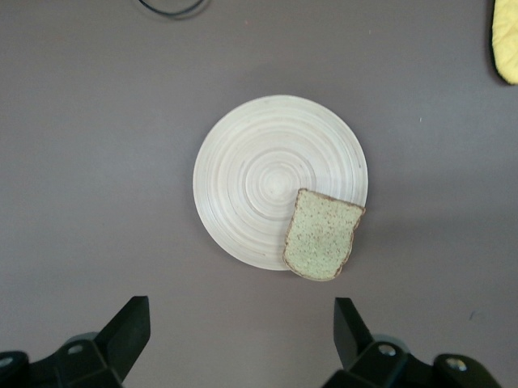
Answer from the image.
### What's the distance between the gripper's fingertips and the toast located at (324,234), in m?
About 0.388 m from the toast located at (324,234).

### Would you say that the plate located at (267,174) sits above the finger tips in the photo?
Yes.

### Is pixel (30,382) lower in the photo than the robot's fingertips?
Yes.

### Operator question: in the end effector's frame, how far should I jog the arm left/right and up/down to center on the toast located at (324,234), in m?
It's 0.116 m right and 0.034 m down.

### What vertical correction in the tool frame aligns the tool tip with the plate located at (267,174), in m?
It's 0.069 m up in the gripper's frame.

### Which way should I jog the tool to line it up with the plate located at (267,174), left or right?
Confirmed: right.

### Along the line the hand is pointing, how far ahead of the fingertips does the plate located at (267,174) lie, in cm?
Still 41.5 cm.

